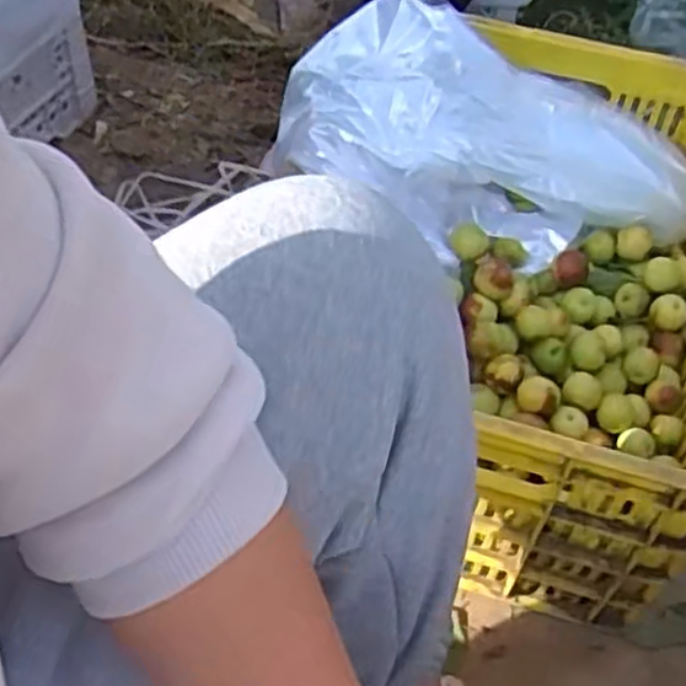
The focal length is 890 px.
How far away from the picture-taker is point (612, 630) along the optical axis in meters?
0.810

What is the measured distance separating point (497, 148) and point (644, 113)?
26.1cm

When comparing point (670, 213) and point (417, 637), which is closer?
point (417, 637)

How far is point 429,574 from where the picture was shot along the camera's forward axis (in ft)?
1.653

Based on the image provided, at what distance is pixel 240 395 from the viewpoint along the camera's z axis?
1.002ft

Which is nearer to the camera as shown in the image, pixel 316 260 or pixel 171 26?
pixel 316 260

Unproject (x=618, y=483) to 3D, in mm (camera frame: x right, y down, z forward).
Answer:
(200, 102, 631)

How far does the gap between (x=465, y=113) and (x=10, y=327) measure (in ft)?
2.110

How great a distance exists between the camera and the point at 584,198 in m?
0.832

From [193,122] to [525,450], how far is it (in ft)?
2.656

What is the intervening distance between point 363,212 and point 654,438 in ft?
1.462

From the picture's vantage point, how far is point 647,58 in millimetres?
917

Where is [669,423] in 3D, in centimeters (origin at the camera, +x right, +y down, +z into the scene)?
(28.4, 7.0, 75.7)

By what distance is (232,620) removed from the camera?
32.8 centimetres

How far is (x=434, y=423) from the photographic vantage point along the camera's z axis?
17.32 inches

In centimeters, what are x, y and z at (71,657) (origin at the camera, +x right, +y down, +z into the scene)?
(-11.0, 12.9, 36.9)

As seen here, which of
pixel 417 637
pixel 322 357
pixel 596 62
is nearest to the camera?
pixel 322 357

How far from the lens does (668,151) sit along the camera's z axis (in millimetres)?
956

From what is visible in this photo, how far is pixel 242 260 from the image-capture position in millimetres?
399

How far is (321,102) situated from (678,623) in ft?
1.923

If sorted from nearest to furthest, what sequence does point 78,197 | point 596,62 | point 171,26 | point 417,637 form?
point 78,197 → point 417,637 → point 596,62 → point 171,26

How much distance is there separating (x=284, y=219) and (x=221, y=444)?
143 mm

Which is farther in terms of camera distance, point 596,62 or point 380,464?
point 596,62
